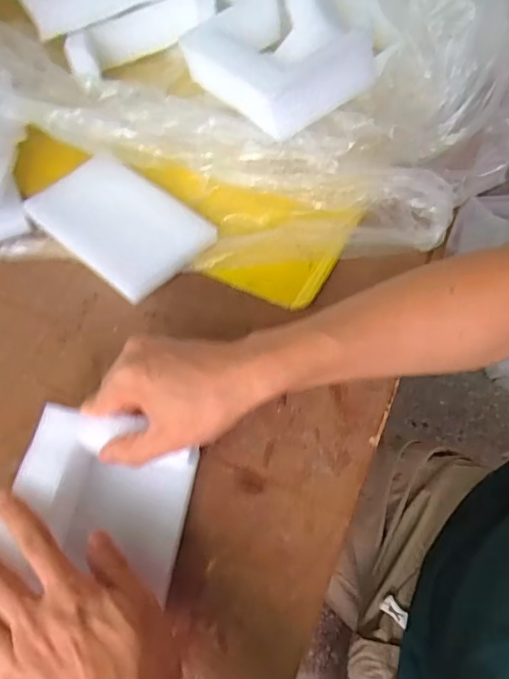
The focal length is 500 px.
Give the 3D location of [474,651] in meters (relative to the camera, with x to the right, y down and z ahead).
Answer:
(0.143, 0.203, 0.307)

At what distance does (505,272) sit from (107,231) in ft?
1.216

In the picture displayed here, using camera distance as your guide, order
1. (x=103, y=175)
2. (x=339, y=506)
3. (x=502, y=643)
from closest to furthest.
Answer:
1. (x=502, y=643)
2. (x=339, y=506)
3. (x=103, y=175)

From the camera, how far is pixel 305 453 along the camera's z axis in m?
0.398

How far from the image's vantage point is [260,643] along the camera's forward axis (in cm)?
32.9

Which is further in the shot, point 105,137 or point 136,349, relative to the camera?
point 105,137

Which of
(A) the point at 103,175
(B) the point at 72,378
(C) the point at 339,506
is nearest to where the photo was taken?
(C) the point at 339,506

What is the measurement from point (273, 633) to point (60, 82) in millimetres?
576

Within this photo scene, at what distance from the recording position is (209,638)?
0.329 meters

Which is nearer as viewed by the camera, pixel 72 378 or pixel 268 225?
pixel 72 378

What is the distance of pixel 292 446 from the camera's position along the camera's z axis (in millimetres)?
401

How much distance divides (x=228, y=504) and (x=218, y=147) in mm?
331

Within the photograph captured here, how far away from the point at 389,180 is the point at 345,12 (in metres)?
0.242

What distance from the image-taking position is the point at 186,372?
31.8 centimetres

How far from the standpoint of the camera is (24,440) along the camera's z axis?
1.331 feet

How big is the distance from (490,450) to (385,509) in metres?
0.838

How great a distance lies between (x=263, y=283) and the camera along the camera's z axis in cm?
49.0

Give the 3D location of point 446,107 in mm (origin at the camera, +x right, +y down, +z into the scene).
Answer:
(198, -237, 542)

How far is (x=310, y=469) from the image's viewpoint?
391 mm

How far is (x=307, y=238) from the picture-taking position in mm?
488

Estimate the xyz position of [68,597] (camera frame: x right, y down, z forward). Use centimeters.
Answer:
(-10.6, 14.7, 27.0)

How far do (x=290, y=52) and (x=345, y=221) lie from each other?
0.664ft

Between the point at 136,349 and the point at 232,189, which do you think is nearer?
the point at 136,349
